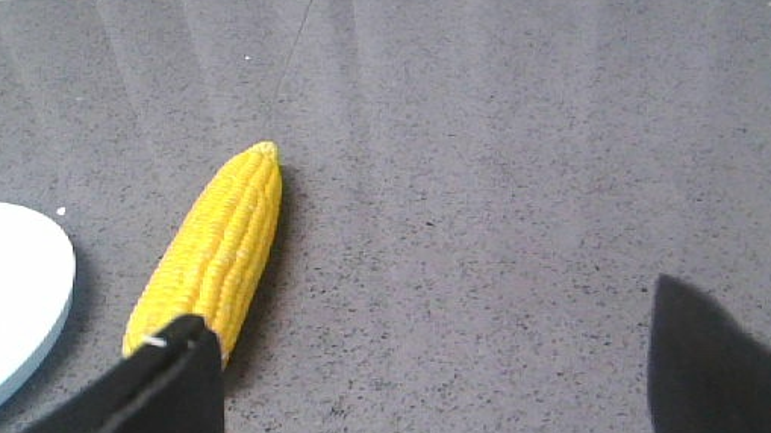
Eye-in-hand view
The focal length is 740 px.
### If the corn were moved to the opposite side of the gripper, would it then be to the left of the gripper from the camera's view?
no

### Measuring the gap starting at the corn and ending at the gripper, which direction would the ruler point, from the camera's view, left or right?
right

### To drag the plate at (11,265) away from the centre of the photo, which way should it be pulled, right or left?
left

